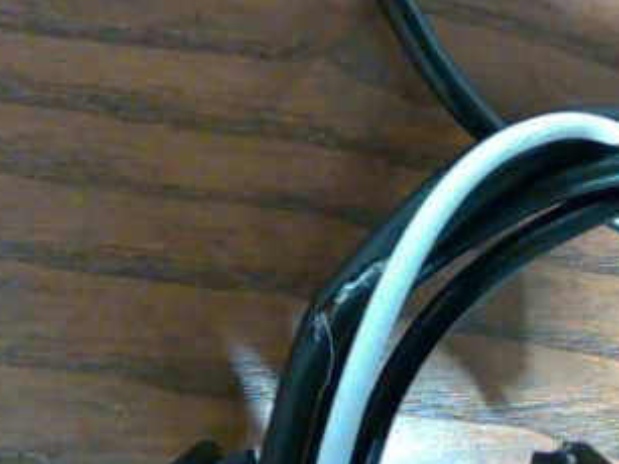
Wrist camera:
distance from point column 35, row 53 to point column 390, row 67 (meters): 0.045
estimated depth of point column 182, row 275 (meters): 0.094
depth of point column 119, row 130 (meters): 0.089
